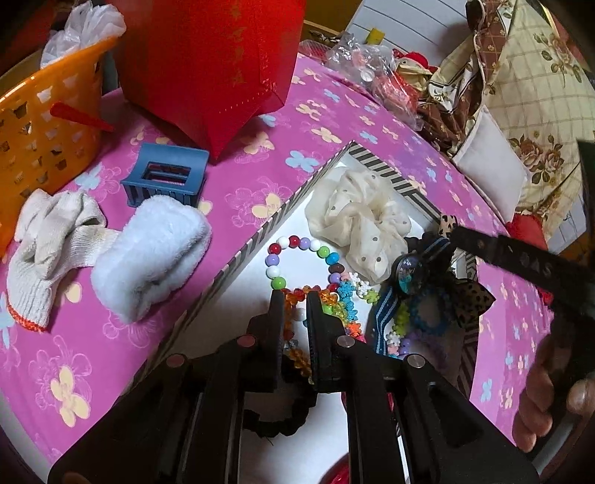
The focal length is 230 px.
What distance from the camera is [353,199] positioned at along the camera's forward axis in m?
0.198

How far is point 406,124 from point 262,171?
61.4 centimetres

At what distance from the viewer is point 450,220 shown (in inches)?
9.44

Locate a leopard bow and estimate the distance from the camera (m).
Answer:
[473, 298], 0.182 m

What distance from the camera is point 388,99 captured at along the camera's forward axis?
0.611 meters

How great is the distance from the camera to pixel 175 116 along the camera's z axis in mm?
160

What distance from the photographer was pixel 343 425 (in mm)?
120

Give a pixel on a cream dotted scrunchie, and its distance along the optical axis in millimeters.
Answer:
(357,220), 175 millimeters

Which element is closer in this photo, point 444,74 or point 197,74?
point 197,74

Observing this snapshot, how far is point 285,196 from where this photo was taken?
21.3 centimetres

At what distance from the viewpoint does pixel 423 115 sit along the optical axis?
0.654 metres

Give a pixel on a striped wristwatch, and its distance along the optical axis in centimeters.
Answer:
(409,268), 18.8 centimeters

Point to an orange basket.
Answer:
(44, 123)

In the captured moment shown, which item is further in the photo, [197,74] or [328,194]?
[328,194]

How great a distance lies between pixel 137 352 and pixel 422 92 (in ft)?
3.368

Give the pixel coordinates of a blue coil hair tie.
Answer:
[428,317]

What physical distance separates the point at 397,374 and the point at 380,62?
924 millimetres

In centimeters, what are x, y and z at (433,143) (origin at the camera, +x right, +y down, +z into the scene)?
(49.9, -35.8, 67.7)

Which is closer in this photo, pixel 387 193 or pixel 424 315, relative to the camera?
pixel 424 315

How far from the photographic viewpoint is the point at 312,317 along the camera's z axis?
0.094 meters

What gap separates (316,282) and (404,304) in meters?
0.087

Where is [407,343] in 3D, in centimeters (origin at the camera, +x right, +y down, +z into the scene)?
(9.8, 9.0, 17.3)

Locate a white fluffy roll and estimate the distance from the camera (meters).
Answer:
(148, 256), 0.106 meters
